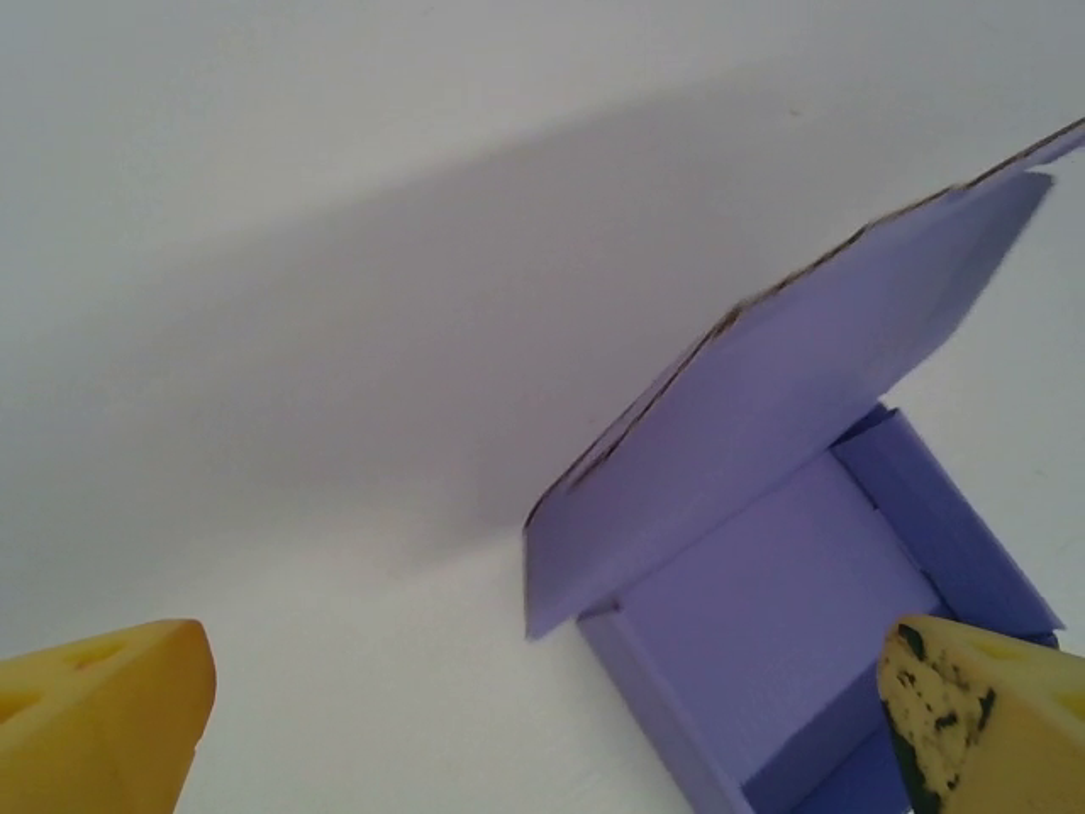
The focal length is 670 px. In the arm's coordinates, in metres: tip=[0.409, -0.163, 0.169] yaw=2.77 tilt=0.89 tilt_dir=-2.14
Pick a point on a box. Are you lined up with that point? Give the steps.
Box: pixel (797, 594)
Spot straight below the gripper: (443, 677)
Error right in the picture ≈ 0.143 m
Error up in the picture ≈ 0.033 m
Picture right, in the arm's axes = (cos(yaw), sin(yaw)) = (cos(2.77), sin(2.77)) = (-0.932, 0.363)
Picture up, in the arm's axes = (-sin(yaw), cos(yaw)) = (-0.363, -0.932)
Move = error right * picture right + error up * picture up = 0.143 * (-0.932, 0.363) + 0.033 * (-0.363, -0.932) = (-0.145, 0.021) m
Target = tip + move = (0.409, -0.163) + (-0.145, 0.021) = (0.264, -0.142) m
Length of the move = sqrt((-0.145)^2 + 0.021^2) = 0.147 m
Lined up (within 0.02 m)? 0.147 >= 0.02, so no
